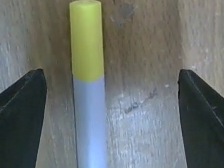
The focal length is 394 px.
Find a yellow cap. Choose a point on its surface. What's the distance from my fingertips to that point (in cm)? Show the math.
Where the fingertips would meet: pixel (110, 79), depth ≈ 14.9 cm
Yellow cap: pixel (87, 41), depth ≈ 15.3 cm
Ahead = object depth − fingertip depth = 15.3 − 14.9 = 0.4 cm
Right of the fingertips ≈ -0.9 cm
Down from the fingertips ≈ -1.4 cm
Distance = √(ahead² + right² + down²) = √(0.4² + (-0.9)² + (-1.4)²) = 1.7 cm
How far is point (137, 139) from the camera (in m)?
0.176
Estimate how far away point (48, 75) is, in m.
0.163
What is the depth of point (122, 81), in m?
0.168
